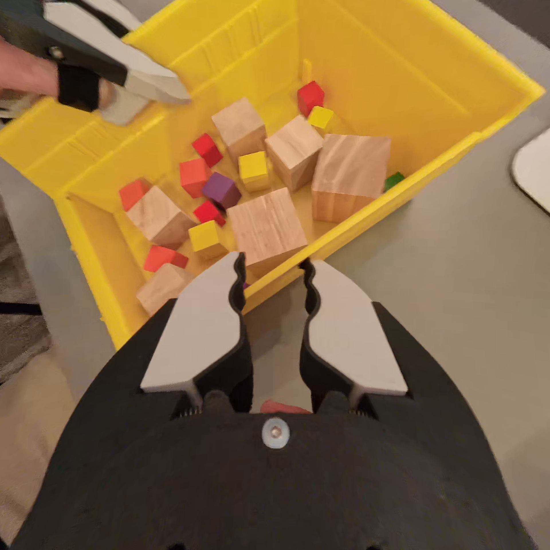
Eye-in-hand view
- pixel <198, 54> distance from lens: 7.6 inches
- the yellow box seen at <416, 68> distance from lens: 6.0 inches
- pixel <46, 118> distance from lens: 6.8 inches
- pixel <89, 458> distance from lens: 1.9 inches
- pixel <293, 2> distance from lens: 7.8 inches
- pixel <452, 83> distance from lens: 5.5 inches
